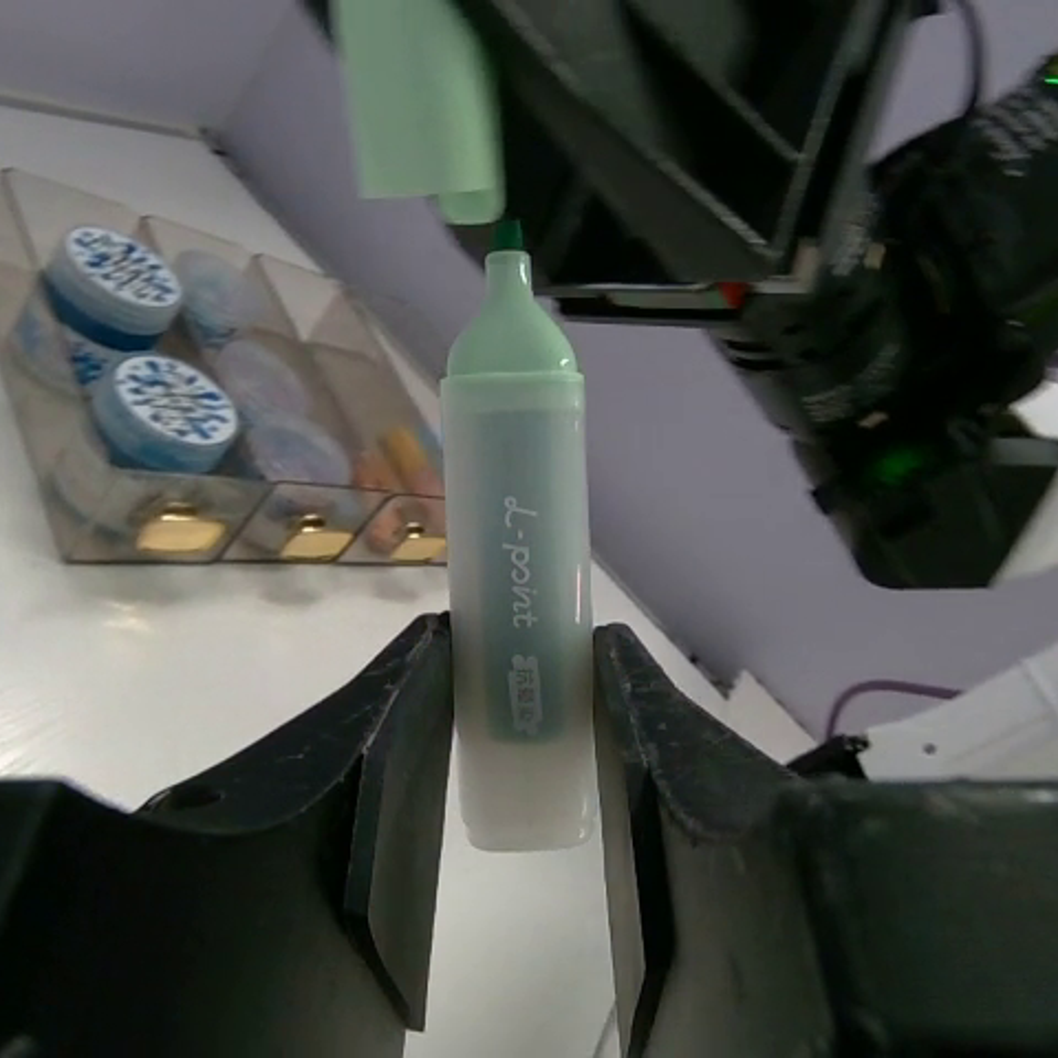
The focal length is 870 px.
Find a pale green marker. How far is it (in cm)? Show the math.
Location: (514, 386)
Edge pixels: (505, 223), (530, 849)
Size in the image = sqrt((530 - 505)**2 + (849 - 223)**2) = 626 px
Actual size ~ 10.5 cm
Depth = focal length * actual size / size in the image = 870 * 10.5 / 626 = 14.6 cm
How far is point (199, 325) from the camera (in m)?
0.501
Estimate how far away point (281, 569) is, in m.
0.491
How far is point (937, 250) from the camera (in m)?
0.232
